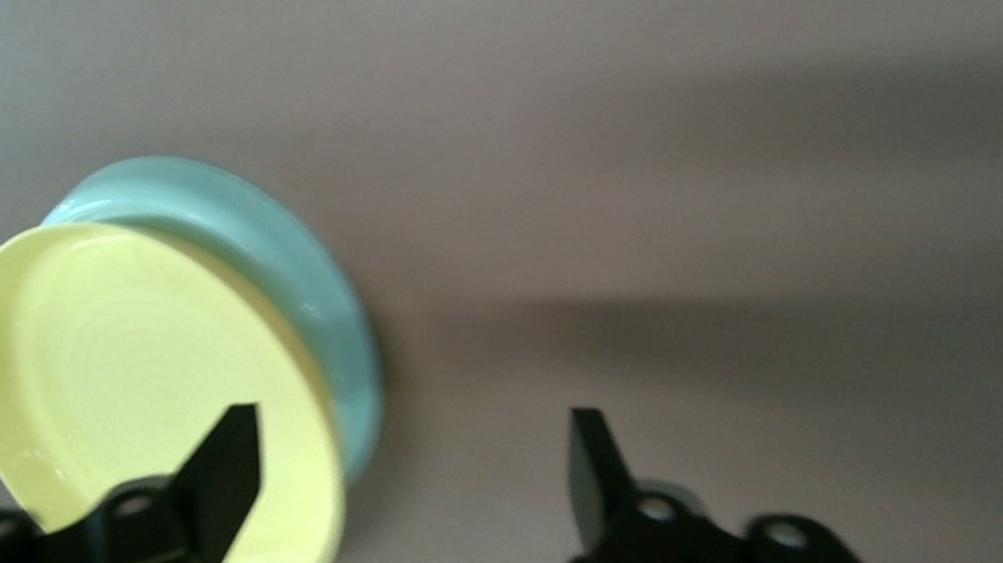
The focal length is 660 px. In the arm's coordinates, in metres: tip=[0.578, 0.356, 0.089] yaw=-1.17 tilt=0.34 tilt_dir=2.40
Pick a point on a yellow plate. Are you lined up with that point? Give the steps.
Yellow plate: pixel (111, 338)
Going straight down, the gripper lands at: (502, 301)
Gap right in the image: about -0.174 m
Gap up in the image: about -0.032 m
Image right, in the arm's axes = (cos(yaw), sin(yaw)) = (cos(-1.17), sin(-1.17)) = (0.390, -0.921)
Image up, in the arm's axes = (-sin(yaw), cos(yaw)) = (0.921, 0.390)
Move = gap right * image right + gap up * image up = -0.174 * (0.390, -0.921) + (-0.032) * (0.921, 0.390) = (-0.097, 0.148) m
New position = tip + move = (0.578, 0.356) + (-0.097, 0.148) = (0.481, 0.504) m
Distance to move = sqrt((-0.097)^2 + 0.148^2) = 0.177 m
Lined up (within 0.02 m)? 0.177 >= 0.02, so no
